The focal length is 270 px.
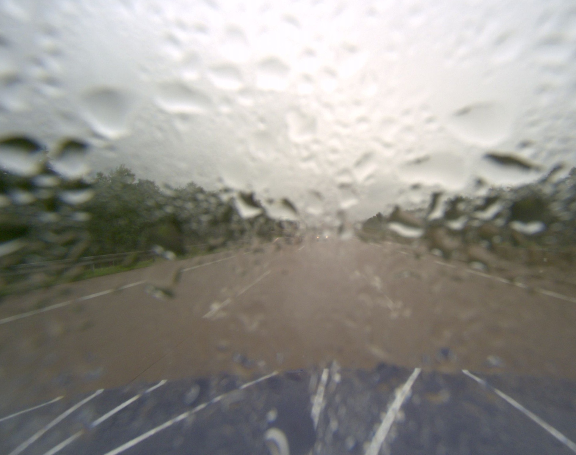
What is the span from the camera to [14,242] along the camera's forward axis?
88.6 ft

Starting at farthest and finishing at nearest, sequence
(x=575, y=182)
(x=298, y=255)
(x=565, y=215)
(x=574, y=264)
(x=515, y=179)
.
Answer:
(x=515, y=179)
(x=565, y=215)
(x=575, y=182)
(x=298, y=255)
(x=574, y=264)

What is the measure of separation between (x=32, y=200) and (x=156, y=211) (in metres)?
11.5

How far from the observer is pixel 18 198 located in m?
34.1

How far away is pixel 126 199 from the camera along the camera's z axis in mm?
37582

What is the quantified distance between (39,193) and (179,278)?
29.9 meters

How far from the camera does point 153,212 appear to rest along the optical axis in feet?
132

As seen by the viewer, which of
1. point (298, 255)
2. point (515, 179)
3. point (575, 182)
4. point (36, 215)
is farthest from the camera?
point (515, 179)

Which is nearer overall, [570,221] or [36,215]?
[36,215]

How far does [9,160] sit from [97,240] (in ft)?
48.2

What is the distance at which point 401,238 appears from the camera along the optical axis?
20.8 metres

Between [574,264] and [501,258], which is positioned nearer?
[574,264]

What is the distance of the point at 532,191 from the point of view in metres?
56.7

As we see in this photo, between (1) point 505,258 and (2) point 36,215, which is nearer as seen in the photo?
(1) point 505,258

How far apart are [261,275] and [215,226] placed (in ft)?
167

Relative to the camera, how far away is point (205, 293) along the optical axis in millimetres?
7988

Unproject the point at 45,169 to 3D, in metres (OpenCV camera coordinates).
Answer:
(-26.08, -6.24, 34.22)

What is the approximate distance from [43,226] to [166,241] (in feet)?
57.0

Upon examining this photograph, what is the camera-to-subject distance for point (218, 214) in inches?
2482

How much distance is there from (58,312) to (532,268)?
12.3 meters

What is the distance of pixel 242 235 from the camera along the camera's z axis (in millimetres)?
76043

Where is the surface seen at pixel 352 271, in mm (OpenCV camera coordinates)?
(2573, 1720, 10350)

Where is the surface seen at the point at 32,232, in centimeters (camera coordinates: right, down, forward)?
(-2276, 57, 2836)
